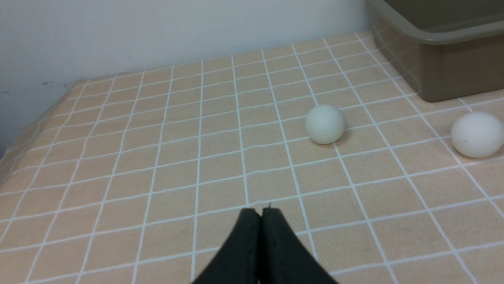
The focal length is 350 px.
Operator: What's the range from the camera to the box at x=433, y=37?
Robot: The box at x=433, y=37 sits 313mm from the camera.
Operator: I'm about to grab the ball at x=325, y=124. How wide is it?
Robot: The width across the ball at x=325, y=124 works out to 38mm.
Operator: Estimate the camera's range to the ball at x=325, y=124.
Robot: The distance from the camera to the ball at x=325, y=124 is 342mm.
